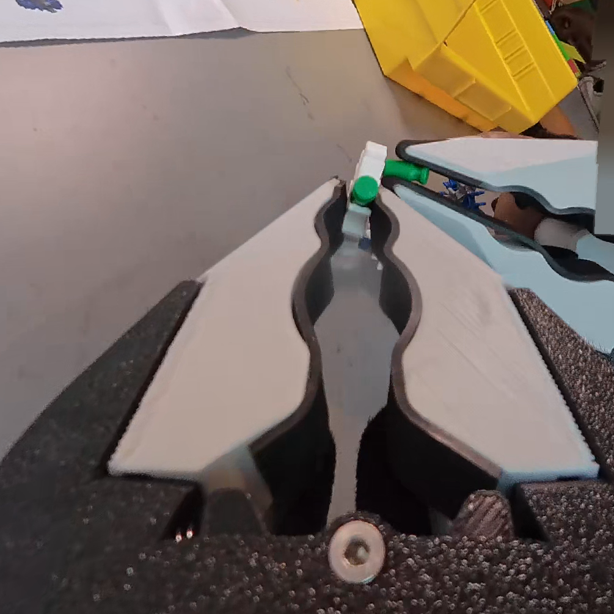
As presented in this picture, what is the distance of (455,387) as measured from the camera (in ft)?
0.247

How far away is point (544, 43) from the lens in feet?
1.457

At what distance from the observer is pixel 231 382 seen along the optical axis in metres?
0.080

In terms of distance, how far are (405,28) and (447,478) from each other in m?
0.360

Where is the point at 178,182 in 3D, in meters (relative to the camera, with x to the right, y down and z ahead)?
(-0.046, -0.048, 0.185)

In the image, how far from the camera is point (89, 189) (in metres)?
0.161

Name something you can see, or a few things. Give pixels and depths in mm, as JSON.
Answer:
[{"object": "grey table", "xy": [33, 225], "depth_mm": 146}, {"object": "short green rod", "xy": [407, 171], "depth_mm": 139}, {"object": "white snowflake connector", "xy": [368, 161], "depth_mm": 129}]

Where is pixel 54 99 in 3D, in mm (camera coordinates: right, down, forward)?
(-80, -69, 163)

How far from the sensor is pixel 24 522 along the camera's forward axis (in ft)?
0.220

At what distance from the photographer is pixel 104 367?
0.277ft

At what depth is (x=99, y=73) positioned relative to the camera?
0.588 ft

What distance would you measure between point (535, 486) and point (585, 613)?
0.052 feet

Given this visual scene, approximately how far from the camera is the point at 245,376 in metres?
0.081
